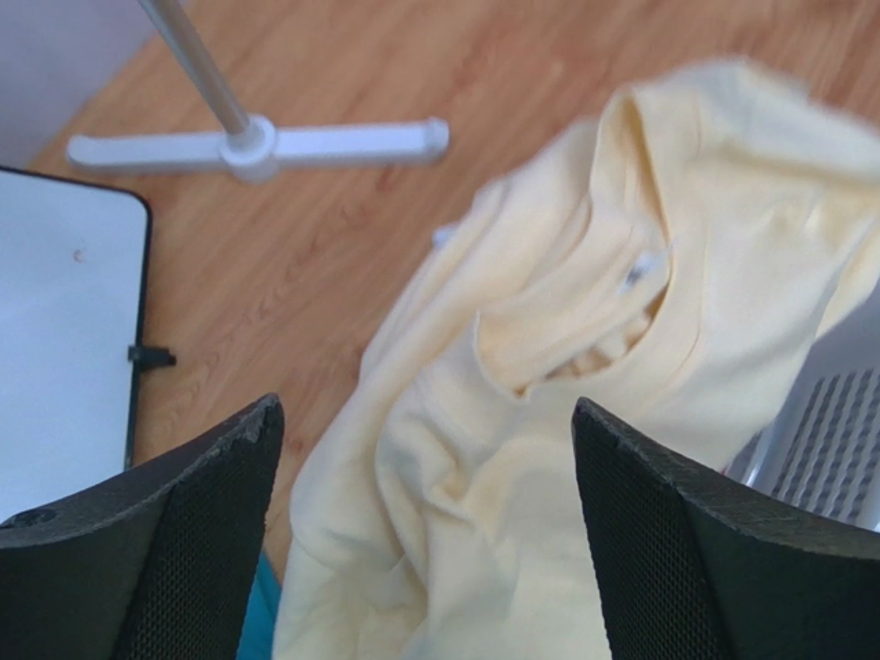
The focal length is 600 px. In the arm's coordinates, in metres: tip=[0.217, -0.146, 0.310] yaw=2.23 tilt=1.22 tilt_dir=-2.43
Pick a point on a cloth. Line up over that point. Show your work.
Cloth: pixel (642, 275)
Going straight down, the gripper lands at: (460, 461)
Gap right in the picture ≈ 0.085 m
Gap up in the picture ≈ 0.090 m
Picture right, in the arm's axes = (cos(yaw), sin(yaw)) = (cos(2.23), sin(2.23)) = (-0.612, 0.790)
Picture up, in the arm's axes = (-sin(yaw), cos(yaw)) = (-0.790, -0.612)
Move = gap right × picture right + gap up × picture up = 0.085 × (-0.612, 0.790) + 0.090 × (-0.790, -0.612) = (-0.123, 0.012) m
Goal = tip + move = (0.217, -0.146) + (-0.123, 0.012) = (0.094, -0.134) m
Distance to move = √((-0.123)² + 0.012²) = 0.124 m
Already lined up (within 0.02 m)? 0.124 ≥ 0.02, so no
